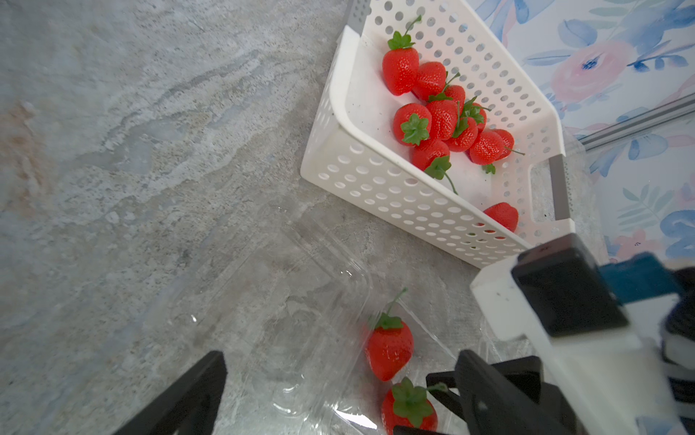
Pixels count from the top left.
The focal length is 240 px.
Question: does the camera sit more than 42 centimetres from the spot at (488,31)
Format: JSON
Answer: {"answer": false}

Question: Quick check: how far is the spot at (591,221) from the spot at (432,49)? Report lengths in cm. Format: JSON
Answer: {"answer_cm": 56.7}

Question: am i right that the spot at (591,221) is further from camera than the spot at (297,311)
Format: JSON
Answer: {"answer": true}

Question: Of the spot at (310,383) and the spot at (432,49), which has the smaller depth? Format: JSON
Answer: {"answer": "spot at (310,383)"}

Question: Depth reading at the spot at (54,71)? Report lengths in cm. Format: JSON
Answer: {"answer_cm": 13.6}

Question: In this picture, how far from the camera is the spot at (219,256)? Report lengths in cm. Format: JSON
Answer: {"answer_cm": 15.8}

Question: Could you work out the distance between the spot at (54,71) and the spot at (219,256)? Report lengths in cm. Format: JSON
Answer: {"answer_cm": 13.2}

Question: What's the spatial distance between the spot at (488,31) and the spot at (310,383)? Report lengths in cm. Format: JSON
Answer: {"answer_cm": 34.9}

